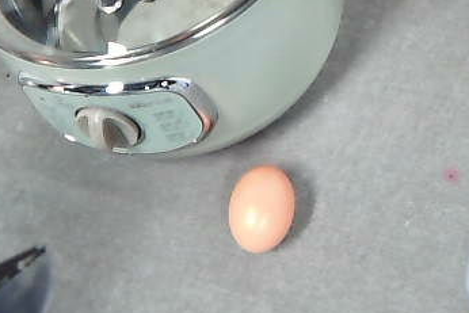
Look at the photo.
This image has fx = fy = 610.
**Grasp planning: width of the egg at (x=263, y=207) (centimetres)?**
Around 4.4 centimetres across.

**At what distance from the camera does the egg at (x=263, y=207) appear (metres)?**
Roughly 0.383 metres.

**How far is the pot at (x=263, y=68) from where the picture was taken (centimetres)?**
It's 37.6 centimetres away.

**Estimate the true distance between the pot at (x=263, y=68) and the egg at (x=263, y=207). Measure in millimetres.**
approx 87 millimetres

